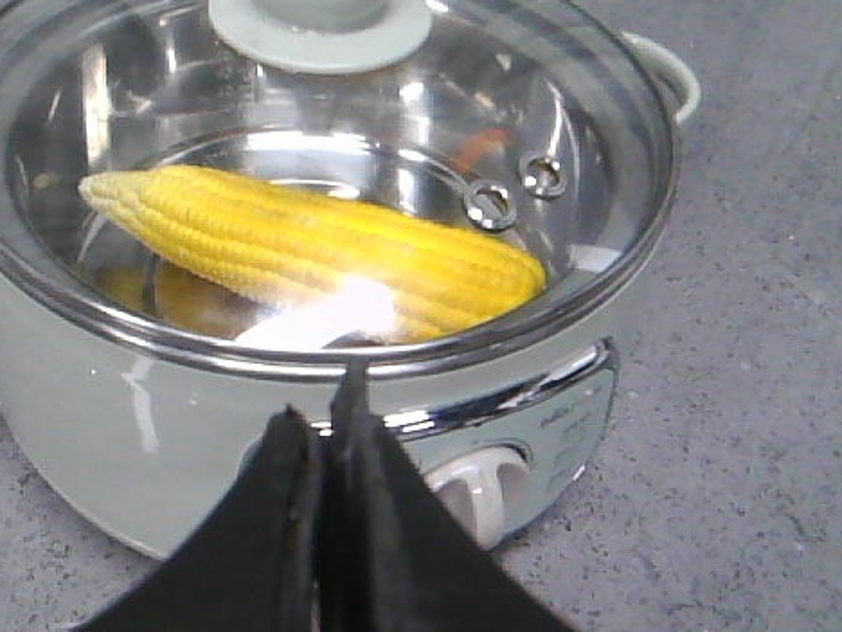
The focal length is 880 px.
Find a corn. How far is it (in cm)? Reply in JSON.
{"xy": [277, 243], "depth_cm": 30.9}
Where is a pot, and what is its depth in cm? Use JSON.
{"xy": [313, 49], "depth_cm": 25.9}
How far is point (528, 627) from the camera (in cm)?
6.9
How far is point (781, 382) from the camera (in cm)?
39.2
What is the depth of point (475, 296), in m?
0.29
